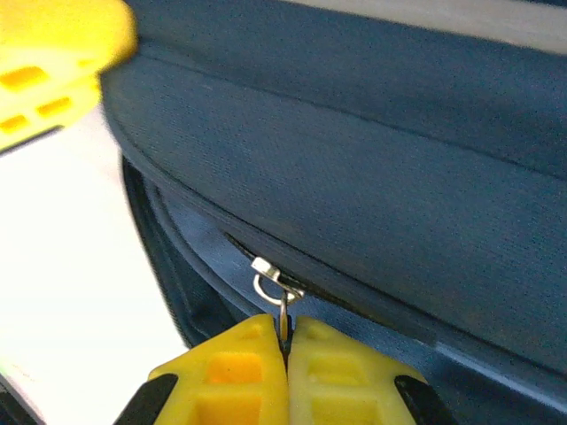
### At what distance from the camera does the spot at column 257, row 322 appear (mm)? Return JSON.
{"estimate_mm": 85}

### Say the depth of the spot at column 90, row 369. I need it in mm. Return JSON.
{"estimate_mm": 259}

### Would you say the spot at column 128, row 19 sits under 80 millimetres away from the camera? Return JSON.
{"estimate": false}

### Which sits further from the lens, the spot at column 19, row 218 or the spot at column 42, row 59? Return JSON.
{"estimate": "spot at column 19, row 218"}

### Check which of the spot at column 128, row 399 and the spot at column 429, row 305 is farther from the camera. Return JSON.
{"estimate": "spot at column 128, row 399"}

